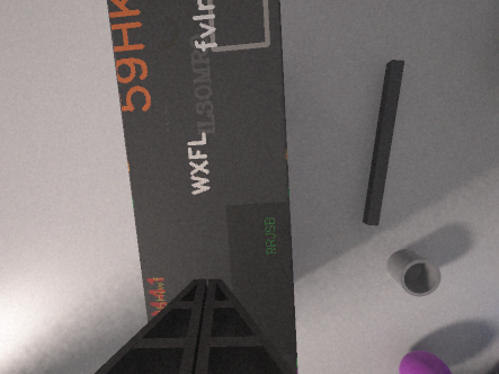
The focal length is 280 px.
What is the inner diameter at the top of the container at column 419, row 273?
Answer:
about 2.6 cm
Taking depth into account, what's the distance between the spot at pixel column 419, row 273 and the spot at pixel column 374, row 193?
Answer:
about 8.3 cm
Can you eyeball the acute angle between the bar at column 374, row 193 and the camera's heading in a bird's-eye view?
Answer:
about 1 deg
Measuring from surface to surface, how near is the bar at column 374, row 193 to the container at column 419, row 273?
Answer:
about 3.2 cm
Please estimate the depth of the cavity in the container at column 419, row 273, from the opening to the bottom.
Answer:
about 2.0 cm
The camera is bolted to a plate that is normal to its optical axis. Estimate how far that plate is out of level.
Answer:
about 7 deg
